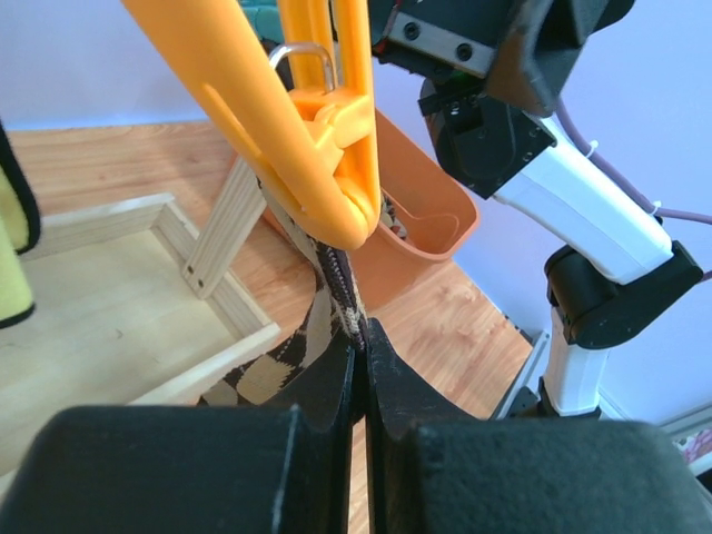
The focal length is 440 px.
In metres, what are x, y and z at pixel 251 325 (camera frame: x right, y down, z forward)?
(-0.134, 0.066, 0.523)

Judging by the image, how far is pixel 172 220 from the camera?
54.9cm

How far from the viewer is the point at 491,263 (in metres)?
0.960

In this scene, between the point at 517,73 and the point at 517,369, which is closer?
the point at 517,73

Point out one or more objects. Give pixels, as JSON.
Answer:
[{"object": "argyle sock", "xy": [273, 373]}]

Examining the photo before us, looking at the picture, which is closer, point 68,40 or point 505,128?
point 505,128

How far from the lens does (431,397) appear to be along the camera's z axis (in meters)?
0.081

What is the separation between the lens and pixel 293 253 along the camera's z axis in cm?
68.8

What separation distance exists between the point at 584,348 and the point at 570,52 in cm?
36.6

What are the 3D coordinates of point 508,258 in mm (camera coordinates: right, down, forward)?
(314, -25, 938)

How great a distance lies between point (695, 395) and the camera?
832 mm

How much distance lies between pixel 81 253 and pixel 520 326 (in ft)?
2.761

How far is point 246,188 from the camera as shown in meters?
0.431

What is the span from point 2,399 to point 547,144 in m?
0.481

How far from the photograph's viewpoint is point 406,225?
2.729ft

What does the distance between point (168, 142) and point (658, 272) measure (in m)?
0.682

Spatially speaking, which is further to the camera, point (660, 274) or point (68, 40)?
point (68, 40)

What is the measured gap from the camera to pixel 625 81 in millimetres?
711
